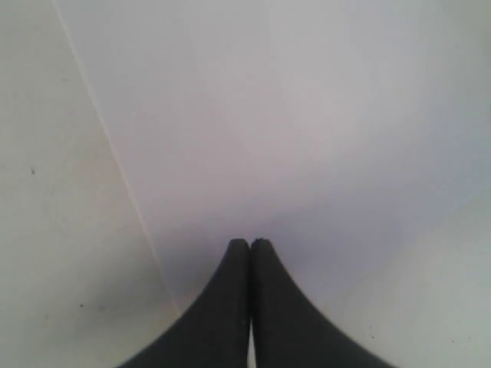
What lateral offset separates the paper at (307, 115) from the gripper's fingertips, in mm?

right: 23 mm

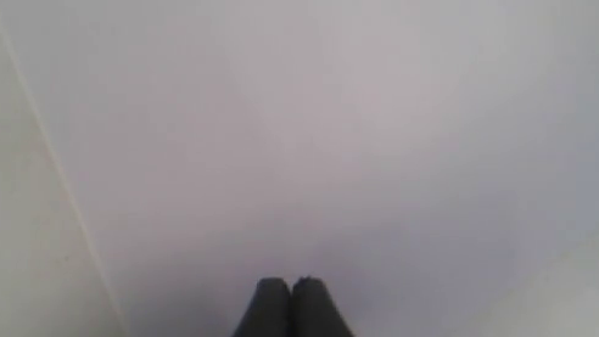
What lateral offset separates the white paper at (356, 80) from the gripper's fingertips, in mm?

right: 17 mm

